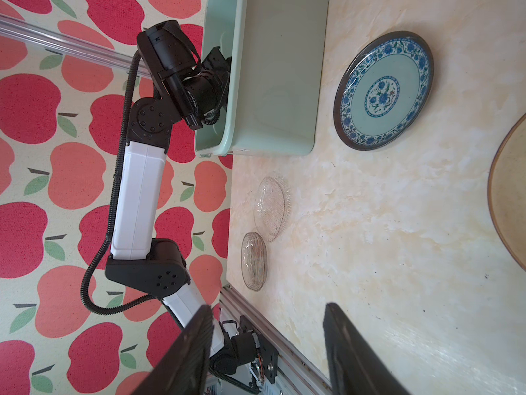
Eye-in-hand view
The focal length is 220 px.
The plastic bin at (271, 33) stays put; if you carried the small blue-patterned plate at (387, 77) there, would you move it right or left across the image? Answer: left
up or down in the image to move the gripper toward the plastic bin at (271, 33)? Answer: up
